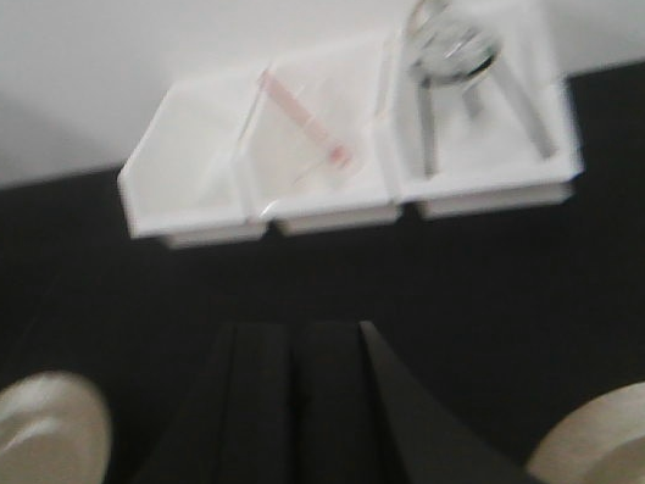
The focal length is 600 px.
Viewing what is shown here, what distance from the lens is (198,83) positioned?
0.796 m

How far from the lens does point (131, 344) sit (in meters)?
0.656

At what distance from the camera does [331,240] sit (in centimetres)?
64.5

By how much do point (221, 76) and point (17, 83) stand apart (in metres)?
0.319

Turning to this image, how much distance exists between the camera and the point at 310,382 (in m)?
0.100

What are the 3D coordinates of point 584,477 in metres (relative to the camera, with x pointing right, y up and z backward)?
(0.153, -0.138, -0.373)

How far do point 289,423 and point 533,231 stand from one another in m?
0.511

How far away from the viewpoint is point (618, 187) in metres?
0.560

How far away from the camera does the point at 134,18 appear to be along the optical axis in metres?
0.740

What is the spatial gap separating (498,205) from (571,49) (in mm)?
226

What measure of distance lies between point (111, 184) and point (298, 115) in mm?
374

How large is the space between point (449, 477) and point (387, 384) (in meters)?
0.024

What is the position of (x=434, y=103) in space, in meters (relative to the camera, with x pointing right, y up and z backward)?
(0.123, 0.152, -0.661)

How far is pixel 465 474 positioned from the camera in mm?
72

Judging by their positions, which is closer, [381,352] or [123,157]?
[381,352]

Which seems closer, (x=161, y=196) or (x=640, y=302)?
(x=640, y=302)

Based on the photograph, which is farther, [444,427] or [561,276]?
[561,276]

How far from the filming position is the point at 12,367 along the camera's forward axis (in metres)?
0.705

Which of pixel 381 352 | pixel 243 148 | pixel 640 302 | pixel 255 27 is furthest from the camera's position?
pixel 255 27

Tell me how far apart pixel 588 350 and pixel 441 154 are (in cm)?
26.7

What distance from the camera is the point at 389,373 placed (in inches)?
3.89

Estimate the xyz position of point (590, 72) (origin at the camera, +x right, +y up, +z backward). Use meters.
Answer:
(0.300, 0.190, -0.686)

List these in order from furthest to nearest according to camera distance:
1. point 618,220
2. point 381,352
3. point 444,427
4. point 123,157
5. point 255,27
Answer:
point 123,157 > point 255,27 > point 618,220 > point 381,352 > point 444,427
